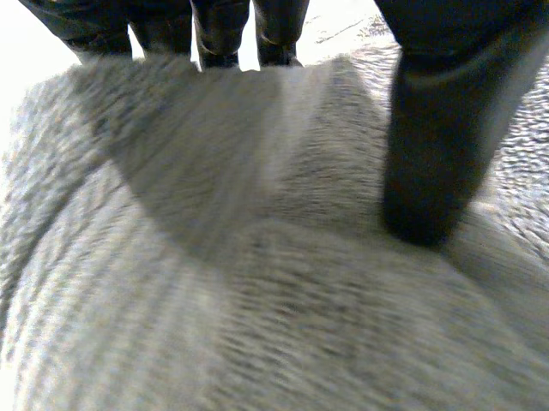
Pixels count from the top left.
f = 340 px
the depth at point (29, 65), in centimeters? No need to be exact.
About 48 cm.
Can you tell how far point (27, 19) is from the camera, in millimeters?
Somewhere near 464 mm.
